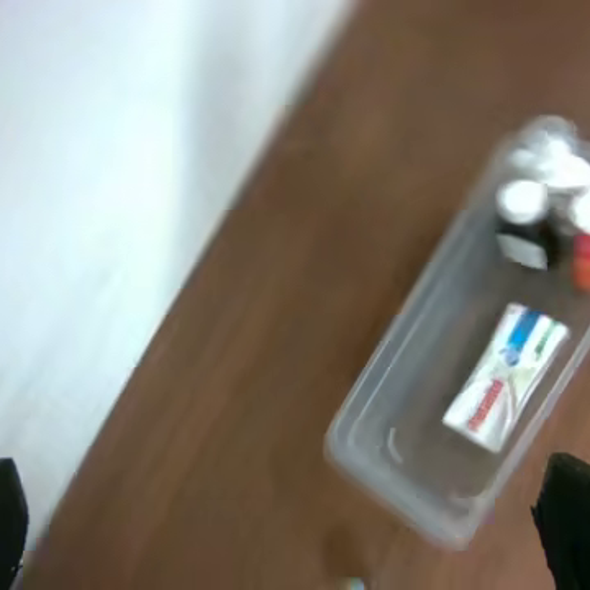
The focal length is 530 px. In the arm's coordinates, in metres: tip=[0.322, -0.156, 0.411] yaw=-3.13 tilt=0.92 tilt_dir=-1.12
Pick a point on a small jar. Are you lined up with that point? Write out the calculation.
Small jar: pixel (526, 238)
Where the gripper would land, going straight down: (529, 490)
Offset right in the picture ≈ 0.031 m
Offset up in the picture ≈ 0.195 m
Picture right, in the arm's axes = (cos(yaw), sin(yaw)) = (cos(-3.13), sin(-3.13)) = (-1.000, -0.012)
Picture up, in the arm's axes = (-sin(yaw), cos(yaw)) = (0.012, -1.000)
Move = offset right · picture right + offset up · picture up = 0.031 · (-1.000, -0.012) + 0.195 · (0.012, -1.000) = (-0.029, -0.195) m
Goal = tip + move = (0.322, -0.156) + (-0.029, -0.195) = (0.293, -0.351) m
Length of the move = √((-0.029)² + (-0.195)²) = 0.197 m
Lined up (within 0.02 m)? 0.197 ≥ 0.02, so no
